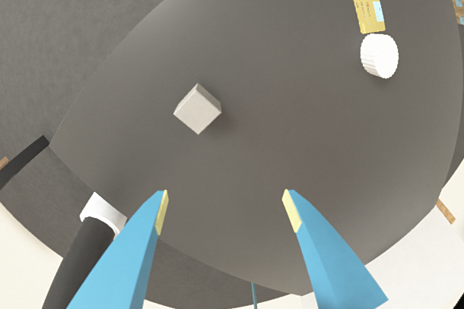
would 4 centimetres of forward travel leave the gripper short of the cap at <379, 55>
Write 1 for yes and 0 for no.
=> 1
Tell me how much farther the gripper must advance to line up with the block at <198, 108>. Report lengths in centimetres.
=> 8.6 centimetres
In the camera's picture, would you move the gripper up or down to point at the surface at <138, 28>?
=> up
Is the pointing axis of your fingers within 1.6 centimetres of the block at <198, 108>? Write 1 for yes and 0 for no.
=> 0
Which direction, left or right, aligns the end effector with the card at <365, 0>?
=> right
